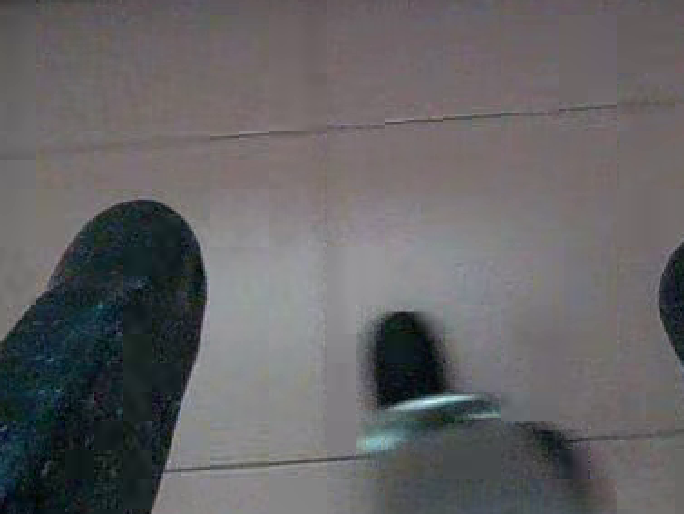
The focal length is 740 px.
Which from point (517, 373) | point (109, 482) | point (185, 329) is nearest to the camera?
point (109, 482)

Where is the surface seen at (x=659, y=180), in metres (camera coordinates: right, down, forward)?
(0.285, -0.068, 0.639)

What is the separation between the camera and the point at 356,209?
65.4 centimetres

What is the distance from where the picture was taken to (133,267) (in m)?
0.083

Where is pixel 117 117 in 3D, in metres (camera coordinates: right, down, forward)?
(-0.202, -0.127, 0.673)

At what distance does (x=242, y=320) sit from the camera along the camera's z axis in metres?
0.650

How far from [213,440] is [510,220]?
0.318m

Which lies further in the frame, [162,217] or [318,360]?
[318,360]

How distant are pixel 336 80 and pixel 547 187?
0.212 metres

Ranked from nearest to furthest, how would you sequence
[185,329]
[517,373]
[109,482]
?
[109,482] < [185,329] < [517,373]

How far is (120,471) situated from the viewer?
0.241 ft

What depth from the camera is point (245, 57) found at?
665mm

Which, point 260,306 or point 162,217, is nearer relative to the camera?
point 162,217

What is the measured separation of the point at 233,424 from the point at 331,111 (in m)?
0.285

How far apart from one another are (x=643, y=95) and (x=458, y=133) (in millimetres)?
171

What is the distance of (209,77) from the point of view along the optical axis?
66.7cm

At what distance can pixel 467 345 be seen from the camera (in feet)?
2.082

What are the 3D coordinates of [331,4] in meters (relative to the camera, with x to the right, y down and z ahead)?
(-0.010, -0.229, 0.659)

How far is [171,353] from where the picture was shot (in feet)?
0.293

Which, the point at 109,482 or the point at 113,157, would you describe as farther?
the point at 113,157

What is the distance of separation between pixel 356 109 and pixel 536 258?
8.18 inches

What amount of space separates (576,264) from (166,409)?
592 millimetres

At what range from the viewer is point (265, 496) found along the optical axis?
632mm
